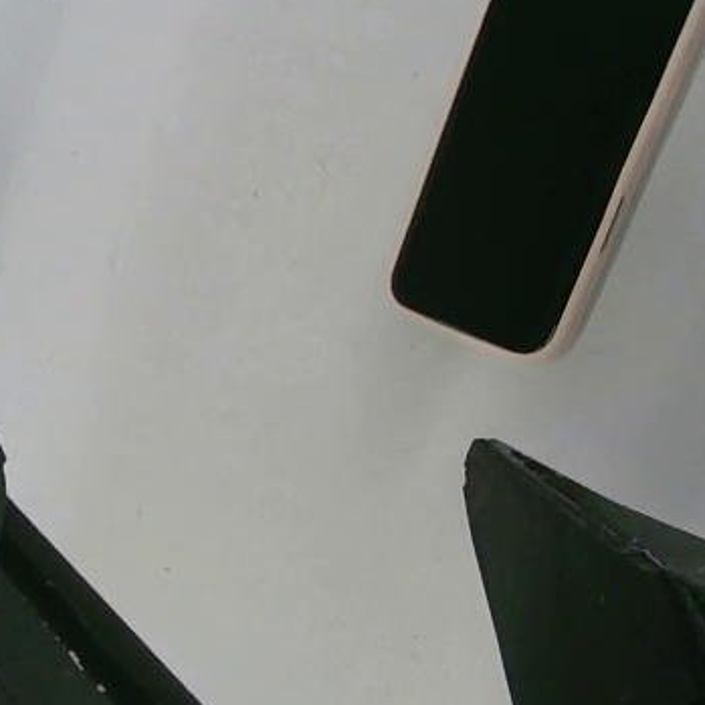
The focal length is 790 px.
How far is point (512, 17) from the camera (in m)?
0.281
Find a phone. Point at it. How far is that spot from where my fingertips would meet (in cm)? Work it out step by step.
Where the fingertips would meet: pixel (234, 452), depth ≈ 14.9 cm
Phone: pixel (602, 5), depth ≈ 26.0 cm
Ahead = object depth − fingertip depth = 26.0 − 14.9 = 11.1 cm
Right of the fingertips ≈ 12.1 cm
Down from the fingertips ≈ -13.6 cm
Distance = √(ahead² + right² + down²) = √(11.1² + 12.1² + (-13.6)²) = 21.3 cm
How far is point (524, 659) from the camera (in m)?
0.119
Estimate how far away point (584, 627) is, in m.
0.098
